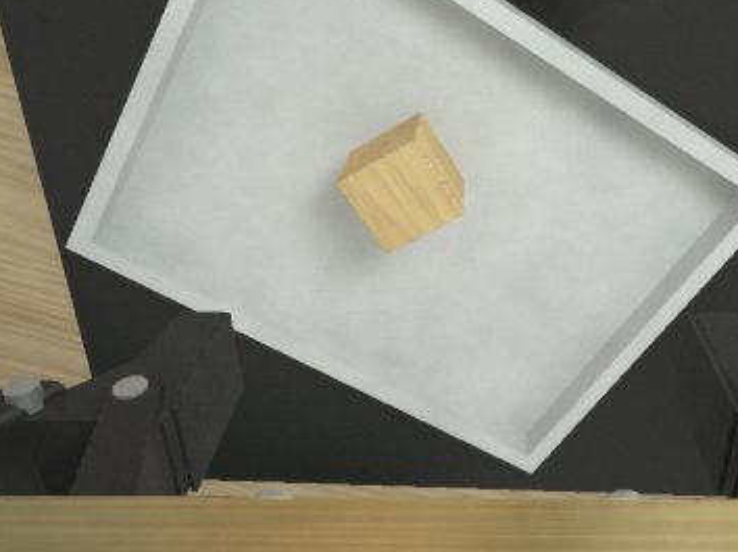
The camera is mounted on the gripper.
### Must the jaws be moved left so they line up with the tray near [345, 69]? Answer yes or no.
Yes

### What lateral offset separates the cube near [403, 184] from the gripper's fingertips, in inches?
Left: 0.8 inches

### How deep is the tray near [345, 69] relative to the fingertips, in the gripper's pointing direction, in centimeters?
Approximately 16.5 centimeters

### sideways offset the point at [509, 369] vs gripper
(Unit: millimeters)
Right: 21 millimeters

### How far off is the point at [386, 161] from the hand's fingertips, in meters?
Approximately 0.135 meters

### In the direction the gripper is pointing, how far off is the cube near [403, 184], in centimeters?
Approximately 13.2 centimeters

